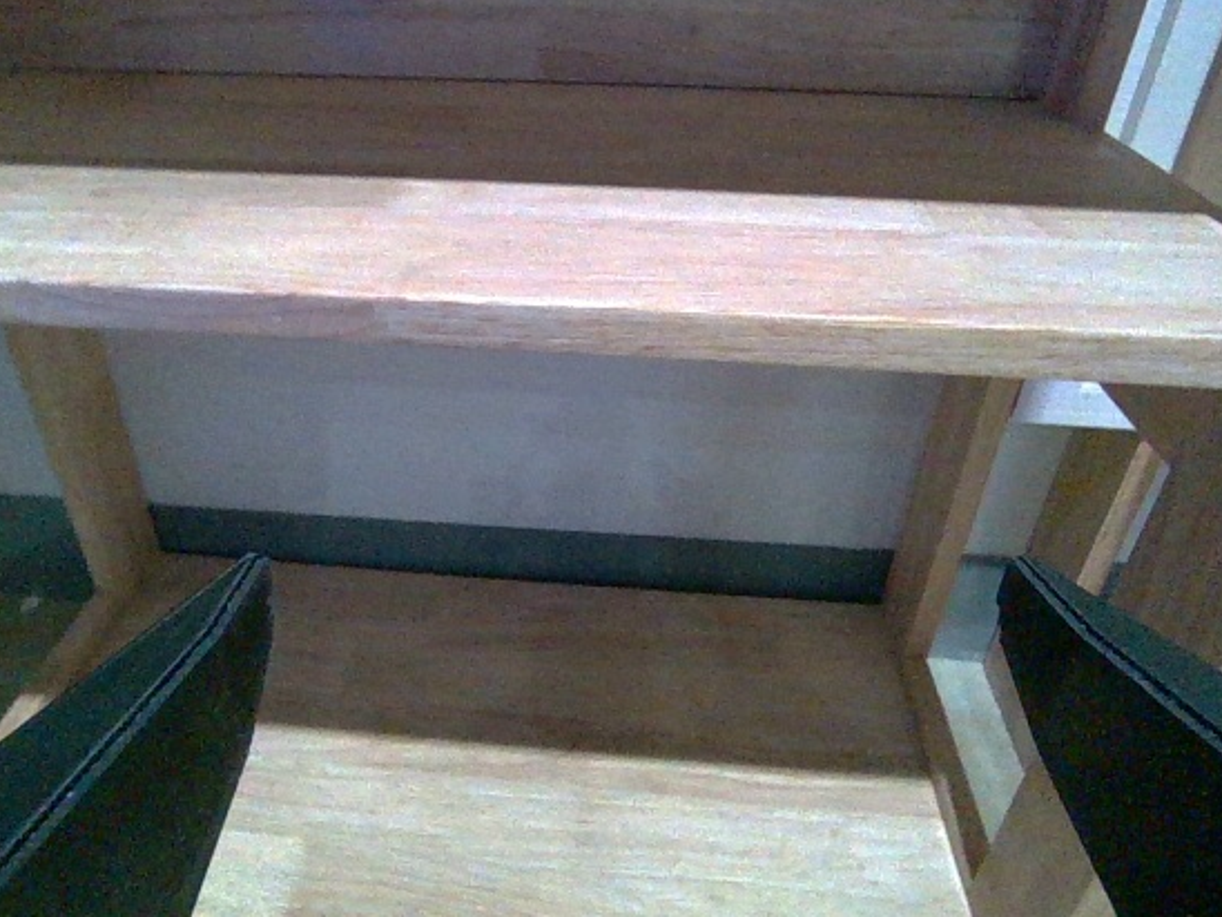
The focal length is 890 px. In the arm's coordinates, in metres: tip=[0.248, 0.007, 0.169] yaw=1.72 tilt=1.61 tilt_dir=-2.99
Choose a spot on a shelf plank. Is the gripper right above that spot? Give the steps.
Shelf plank: pixel (558, 259)
Spot straight below the gripper: (617, 873)
Gap right in the picture ≈ -0.009 m
Gap up in the picture ≈ 0.207 m
Picture right, in the arm's axes = (cos(yaw), sin(yaw)) = (cos(1.72), sin(1.72)) = (-0.149, 0.989)
Picture up, in the arm's axes = (-sin(yaw), cos(yaw)) = (-0.989, -0.149)
Move = gap right * picture right + gap up * picture up = -0.009 * (-0.149, 0.989) + 0.207 * (-0.989, -0.149) = (-0.203, -0.040) m
Goal = tip + move = (0.248, 0.007) + (-0.203, -0.040) = (0.045, -0.033) m
Distance to move = sqrt((-0.203)^2 + (-0.040)^2) = 0.207 m
Lined up (within 0.02 m)? 0.207 >= 0.02, so no
